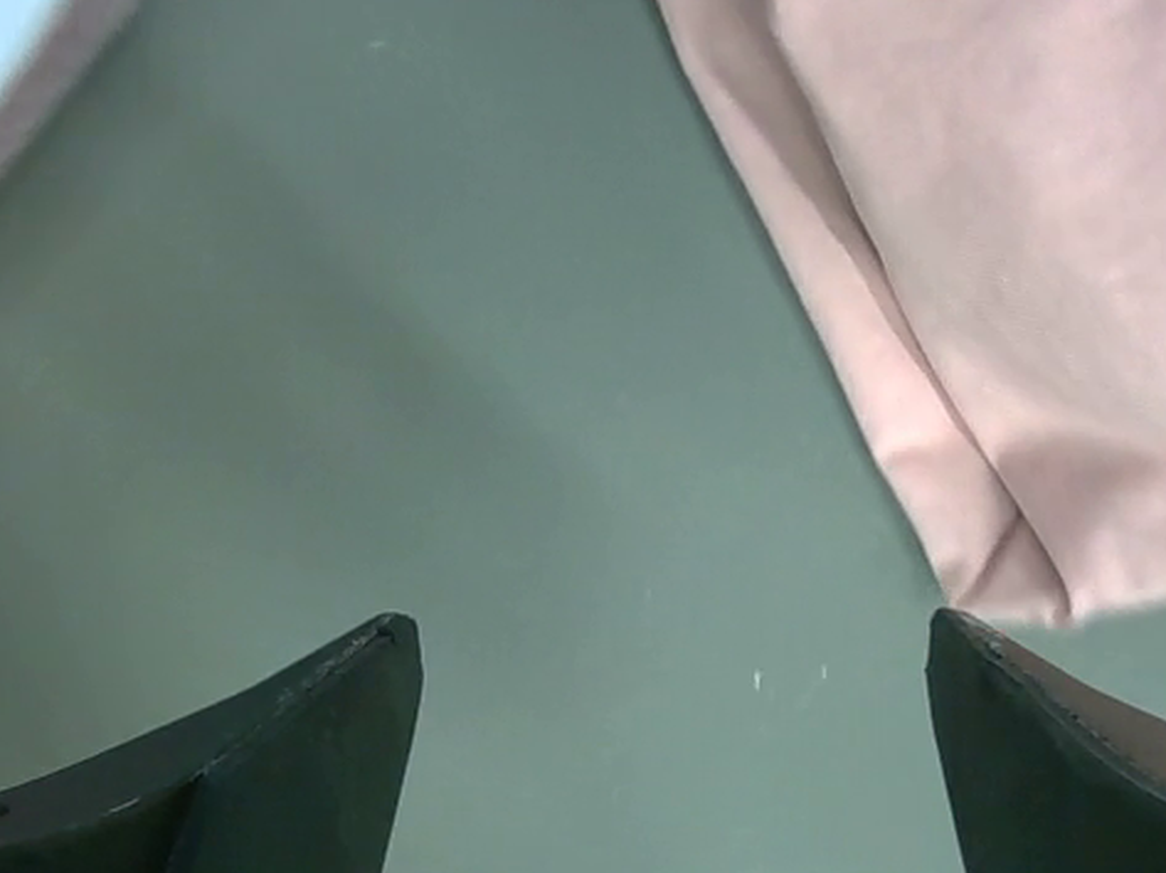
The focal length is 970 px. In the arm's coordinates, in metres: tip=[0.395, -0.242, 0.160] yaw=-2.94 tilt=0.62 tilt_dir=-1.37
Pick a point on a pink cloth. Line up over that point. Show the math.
Pink cloth: at (1090, 178)
Spot straight below the gripper: (674, 456)
Gap right in the picture ≈ 0.098 m
Gap up in the picture ≈ 0.074 m
Picture right, in the arm's axes = (cos(yaw), sin(yaw)) = (cos(-2.94), sin(-2.94)) = (-0.980, -0.200)
Picture up, in the arm's axes = (-sin(yaw), cos(yaw)) = (0.200, -0.980)
Move = gap right * picture right + gap up * picture up = 0.098 * (-0.980, -0.200) + 0.074 * (0.200, -0.980) = (-0.081, -0.092) m
New position = tip + move = (0.395, -0.242) + (-0.081, -0.092) = (0.314, -0.334) m
Length of the move = sqrt((-0.081)^2 + (-0.092)^2) = 0.123 m
Already lined up (within 0.02 m)? 0.123 >= 0.02, so no
